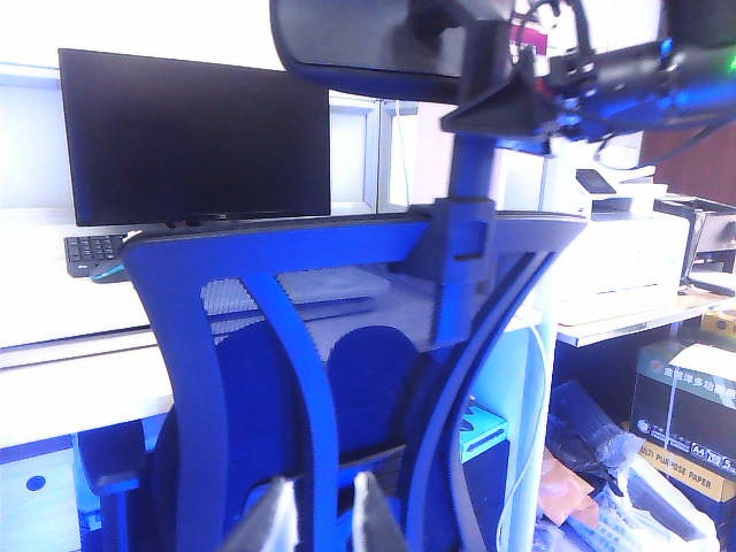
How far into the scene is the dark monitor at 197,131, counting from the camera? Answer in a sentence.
It's roughly 109 centimetres from the lens.
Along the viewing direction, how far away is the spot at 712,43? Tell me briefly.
Depth: 32 centimetres.
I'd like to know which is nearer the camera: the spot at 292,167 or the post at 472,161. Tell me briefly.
The post at 472,161, it seems.
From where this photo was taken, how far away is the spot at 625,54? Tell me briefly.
Somewhere near 34 centimetres.
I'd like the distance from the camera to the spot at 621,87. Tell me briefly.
Estimated at 34 centimetres.
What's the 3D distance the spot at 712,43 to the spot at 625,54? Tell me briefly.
Just about 5 centimetres.
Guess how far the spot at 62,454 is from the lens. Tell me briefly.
Looks like 80 centimetres.
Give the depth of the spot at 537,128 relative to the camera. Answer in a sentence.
That's 38 centimetres.
